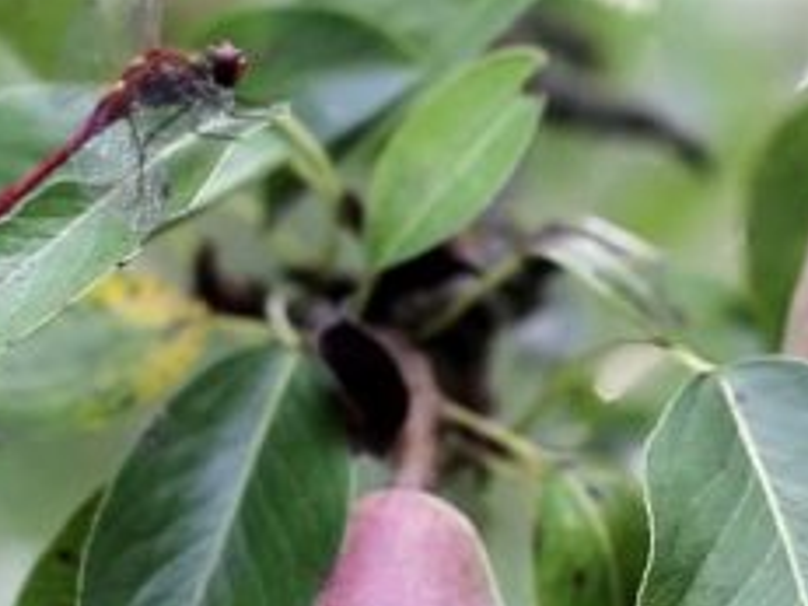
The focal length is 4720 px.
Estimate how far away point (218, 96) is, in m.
0.646
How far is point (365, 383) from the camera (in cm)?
70.3
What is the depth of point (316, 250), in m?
0.748
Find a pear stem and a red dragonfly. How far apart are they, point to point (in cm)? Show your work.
Pear stem: pixel (417, 418), depth ≈ 69.0 cm
Red dragonfly: pixel (127, 99), depth ≈ 63.9 cm
Offset in the image plane ≈ 5.5 cm
Depth offset = 69.0 - 63.9 = 5.1 cm
Total distance = sqrt(offset in the image plane^2 + depth offset^2) = sqrt(5.5^2 + 5.1^2) = 7.5 cm
